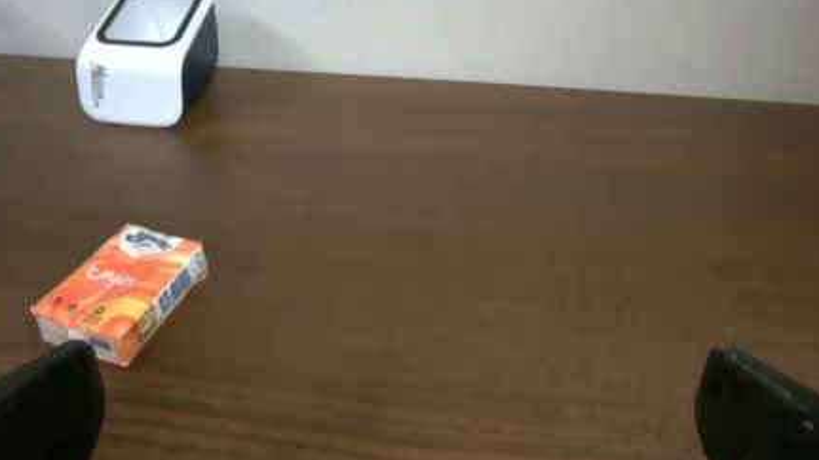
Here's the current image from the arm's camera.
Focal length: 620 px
Project the fingertip-to-orange pack seen at (105,310) vector onto the approach axis: how long is it (inches)? Number only.
Answer: 6.4
Which way should I jog the tool to line it up with the orange pack seen at (105,310), left or right?
Answer: left
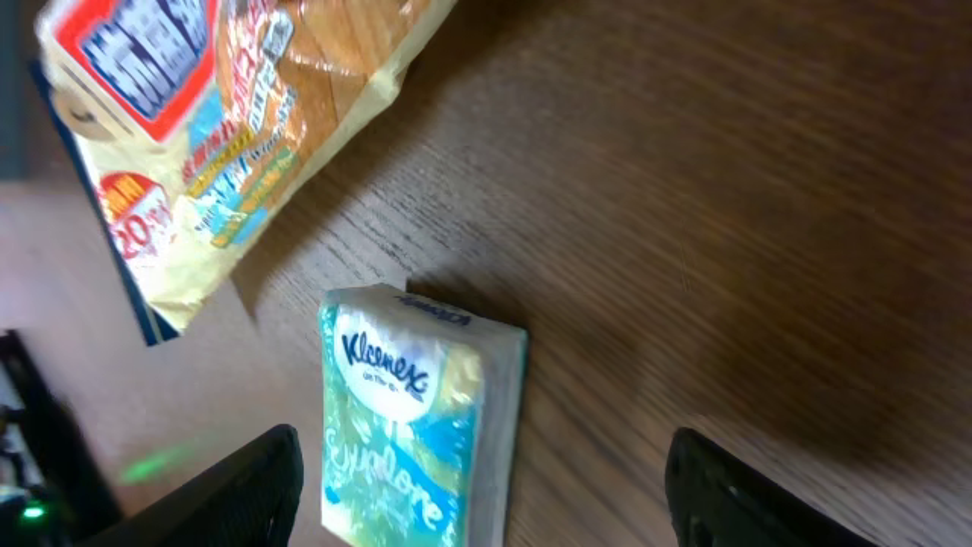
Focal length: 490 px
Project the fingertip-to-teal pack seen at (422,362) vector onto the approach axis: how long is it (inches)? Number only.
Answer: 1.0
Which way should I jog the tool to line it up with the teal pack seen at (422,362), left or right?
Answer: left
